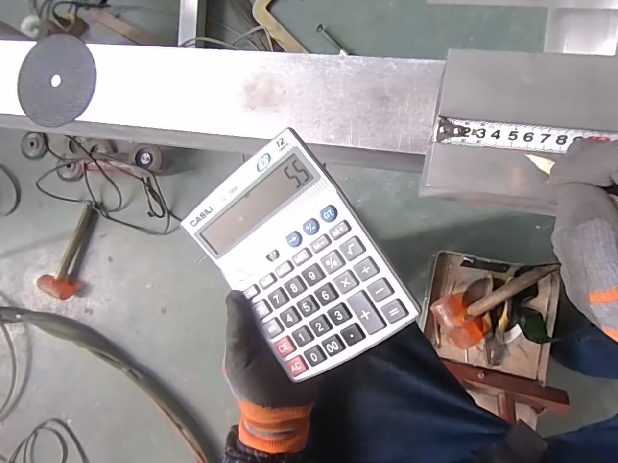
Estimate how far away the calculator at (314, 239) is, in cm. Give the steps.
Edge pixels: (237, 168), (366, 351)
Real size ≈ 20.0 cm
Apparent size = √((366 - 237)² + (351 - 168)²) = 224 px
Focal length ≈ 360 px
Distance = focal length × real size / apparent size = 360 × 20.0 / 224 = 32.1 cm
